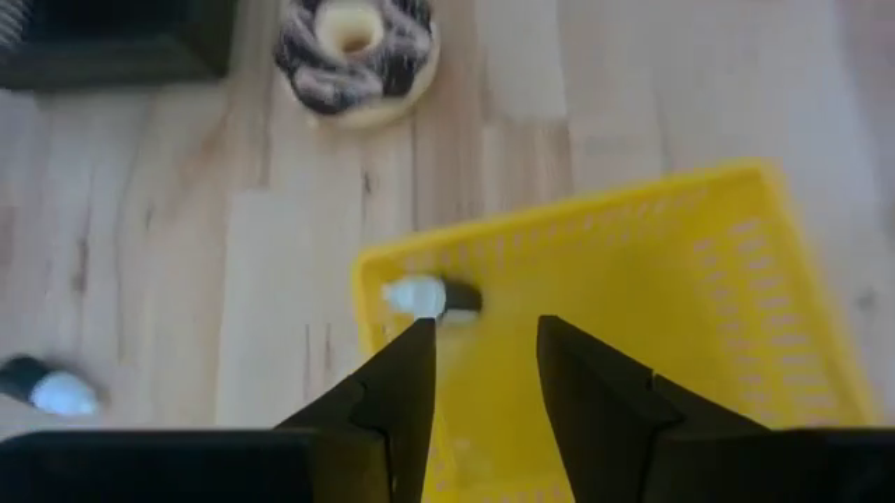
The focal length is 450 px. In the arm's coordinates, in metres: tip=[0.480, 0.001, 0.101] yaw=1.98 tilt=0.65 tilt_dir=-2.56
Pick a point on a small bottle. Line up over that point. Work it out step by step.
Small bottle: at (431, 296)
Going straight down, the gripper lands at: (501, 361)
Error right in the picture ≈ -0.027 m
Error up in the picture ≈ 0.024 m
Picture right, in the arm's axes = (cos(yaw), sin(yaw)) = (cos(1.98), sin(1.98)) = (-0.398, 0.917)
Picture up, in the arm's axes = (-sin(yaw), cos(yaw)) = (-0.917, -0.398)
Move = error right × picture right + error up × picture up = -0.027 × (-0.398, 0.917) + 0.024 × (-0.917, -0.398) = (-0.011, -0.034) m
Target = tip + move = (0.480, 0.001) + (-0.011, -0.034) = (0.469, -0.033) m
Length of the move = √((-0.011)² + (-0.034)²) = 0.036 m
Already lined up (within 0.02 m)? 0.036 ≥ 0.02, so no
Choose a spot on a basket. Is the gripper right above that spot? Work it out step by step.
Basket: at (657, 266)
Going straight down, the gripper lands at: (501, 361)
Error right in the picture ≈ 0.073 m
Error up in the picture ≈ 0.042 m
Picture right, in the arm's axes = (cos(yaw), sin(yaw)) = (cos(1.98), sin(1.98)) = (-0.398, 0.917)
Picture up, in the arm's axes = (-sin(yaw), cos(yaw)) = (-0.917, -0.398)
Move = error right × picture right + error up × picture up = 0.073 × (-0.398, 0.917) + 0.042 × (-0.917, -0.398) = (-0.068, 0.050) m
Target = tip + move = (0.480, 0.001) + (-0.068, 0.050) = (0.412, 0.051) m
Length of the move = √((-0.068)² + 0.050²) = 0.084 m
Lined up (within 0.02 m)? 0.084 ≥ 0.02, so no
